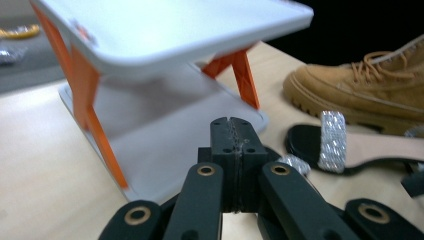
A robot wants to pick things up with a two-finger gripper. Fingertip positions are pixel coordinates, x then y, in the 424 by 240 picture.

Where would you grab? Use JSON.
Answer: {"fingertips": [[303, 133], [351, 151]]}

